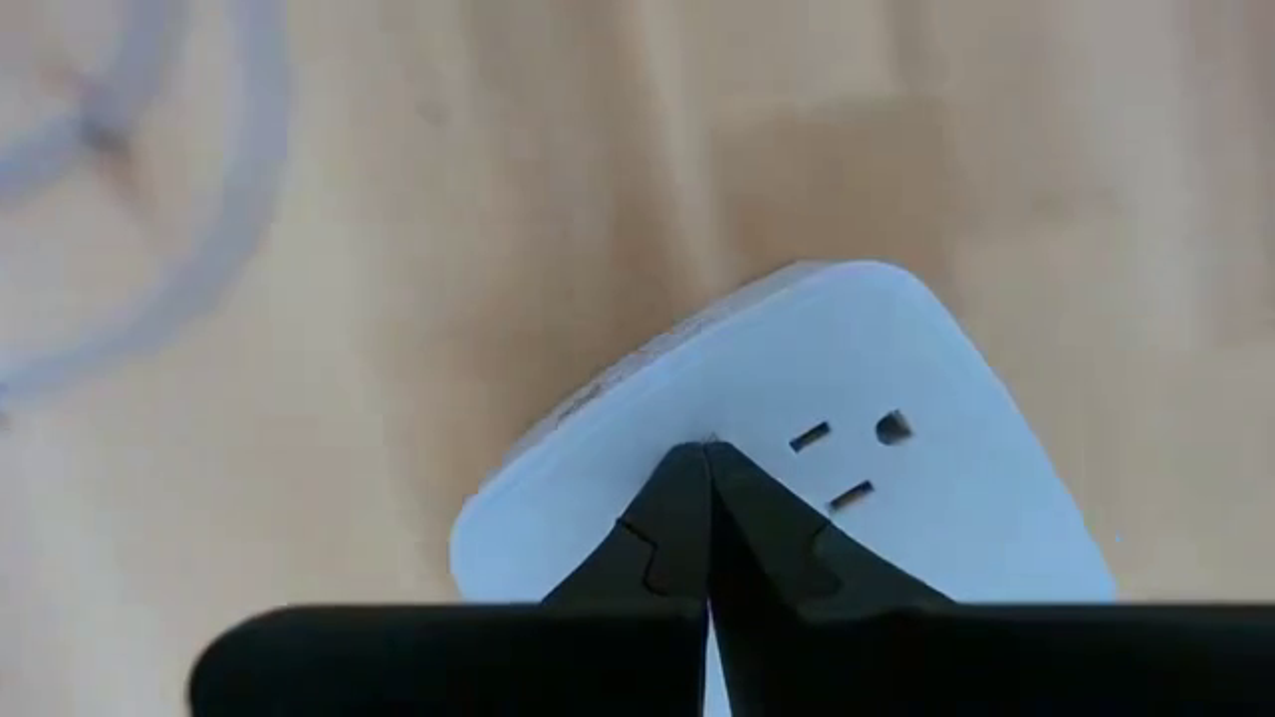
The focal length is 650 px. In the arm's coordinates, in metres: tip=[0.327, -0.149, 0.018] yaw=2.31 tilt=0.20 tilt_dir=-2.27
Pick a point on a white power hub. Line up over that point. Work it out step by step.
White power hub: pixel (658, 389)
Where the gripper would land: (691, 415)
Offset right in the picture ≈ -0.007 m
Offset up in the picture ≈ 0.015 m
Picture right, in the arm's axes = (cos(yaw), sin(yaw)) = (cos(2.31), sin(2.31)) = (-0.674, 0.739)
Picture up, in the arm's axes = (-sin(yaw), cos(yaw)) = (-0.739, -0.674)
Move = offset right * picture right + offset up * picture up = -0.007 * (-0.674, 0.739) + 0.015 * (-0.739, -0.674) = (-0.006, -0.015) m
New position = tip + move = (0.327, -0.149) + (-0.006, -0.015) = (0.321, -0.164) m
Distance to move = sqrt((-0.006)^2 + (-0.015)^2) = 0.016 m
Already lined up (within 0.02 m)? 0.016 < 0.02, so yes
